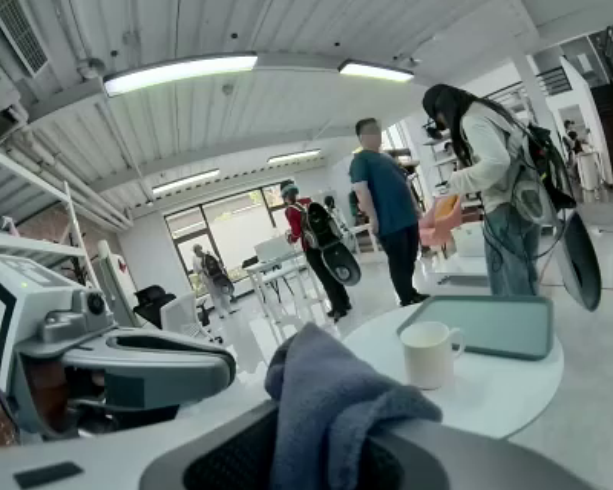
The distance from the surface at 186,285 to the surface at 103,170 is 2.55 m.
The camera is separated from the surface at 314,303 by 3.04 m.
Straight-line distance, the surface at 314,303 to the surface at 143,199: 3.83 m.
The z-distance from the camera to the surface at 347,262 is 2.25 m.
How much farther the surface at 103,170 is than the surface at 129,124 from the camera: 0.47 m.
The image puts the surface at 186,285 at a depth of 4.24 m.
